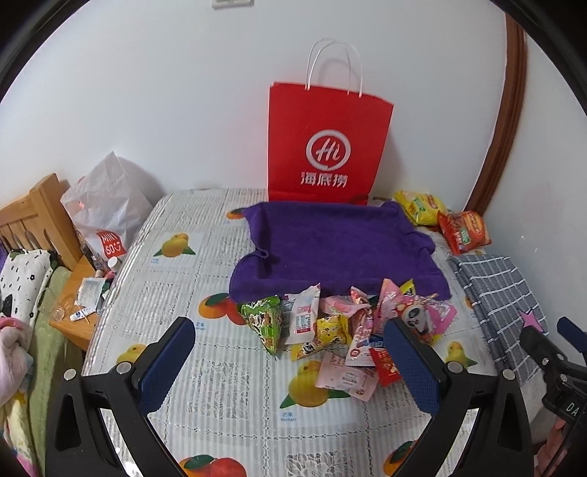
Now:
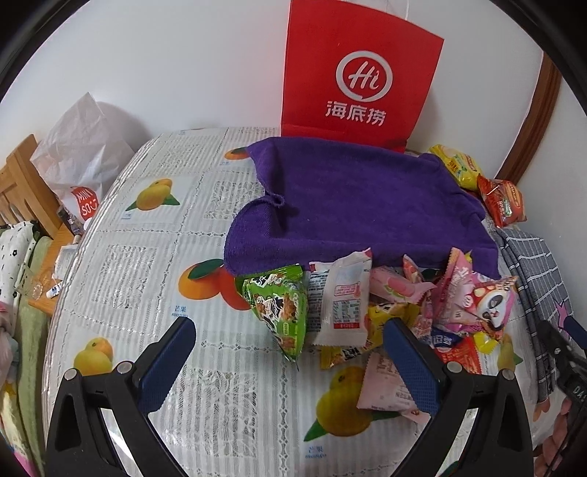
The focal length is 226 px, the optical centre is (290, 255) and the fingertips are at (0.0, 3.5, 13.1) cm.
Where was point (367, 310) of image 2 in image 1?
[315, 320]
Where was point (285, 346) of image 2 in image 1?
[267, 345]
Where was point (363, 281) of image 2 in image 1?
[314, 303]
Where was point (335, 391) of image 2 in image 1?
[301, 376]
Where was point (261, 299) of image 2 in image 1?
[252, 315]
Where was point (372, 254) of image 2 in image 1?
[322, 287]
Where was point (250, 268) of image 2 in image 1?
[246, 298]
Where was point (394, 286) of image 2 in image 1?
[337, 306]
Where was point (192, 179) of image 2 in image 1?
[203, 235]
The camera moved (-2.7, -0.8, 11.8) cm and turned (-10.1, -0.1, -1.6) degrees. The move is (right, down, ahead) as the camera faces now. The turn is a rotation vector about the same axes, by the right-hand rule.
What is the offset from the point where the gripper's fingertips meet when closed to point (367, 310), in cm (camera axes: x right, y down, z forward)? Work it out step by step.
Same point in image 1: (315, 320)
Lens distortion: small
Corrected for the turn = (315, 320) rotated by (10.1, 0.1, 1.6) degrees = (313, 279)
Disparity in x = 313 - 367 = -54 px
Pixels from centre = 313 - 290 = 23 px
Depth = (focal length * move right - pixels from centre * move ahead) / disparity = (226 * (-2.7) - 23 * 11.8) / (-54) = (-610.2 - 271.4) / (-54) = -881.6 / (-54) = 16.3 cm
Right of the camera: about 5.9 cm
Down from the camera: about 4.3 cm
Offset = (right, down, depth) - fingertips = (5.9, 4.3, 16.3) - (0.0, 3.5, 13.1) = (5.9, 0.8, 3.2) cm
Between the fingers? no
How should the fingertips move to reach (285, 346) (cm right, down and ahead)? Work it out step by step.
Same point in image 1: (267, 345)
Lens distortion: small
Corrected for the turn = (267, 345) rotated by (10.1, 0.1, 1.6) degrees = (267, 301)
Disparity in y = 301 - 346 = -45 px
Pixels from centre = 301 - 255 = 46 px
Depth = (focal length * move down - pixels from centre * move ahead) / disparity = (226 * (-0.8) - 46 * 11.8) / (-45) = (-180.8 - 542.8) / (-45) = -723.6 / (-45) = 16.1 cm
Right of the camera: about -0.3 cm
Down from the camera: about 6.9 cm
Offset = (right, down, depth) - fingertips = (-0.3, 6.9, 16.1) - (0.0, 3.5, 13.1) = (-0.3, 3.4, 3.0) cm
Between the fingers? no
